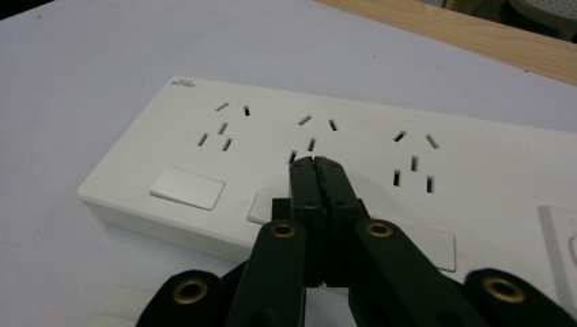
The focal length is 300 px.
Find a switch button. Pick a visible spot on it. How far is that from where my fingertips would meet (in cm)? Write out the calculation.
Where the fingertips would meet: at (311, 180), depth ~ 11.2 cm
Switch button: at (187, 188), depth ~ 12.2 cm
Forward = object depth - fingertip depth = 12.2 - 11.2 = 1.0 cm
Right of the fingertips ~ -5.0 cm
Down from the fingertips ~ 0.4 cm
Straight-line distance = sqrt(forward**2 + right**2 + down**2) = sqrt(1.0**2 + (-5.0)**2 + 0.4**2) = 5.1 cm
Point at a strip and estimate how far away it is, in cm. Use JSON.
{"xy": [476, 169], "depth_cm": 11.9}
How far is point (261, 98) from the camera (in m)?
0.155
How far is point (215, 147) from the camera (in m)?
0.136
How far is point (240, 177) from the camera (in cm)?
12.5
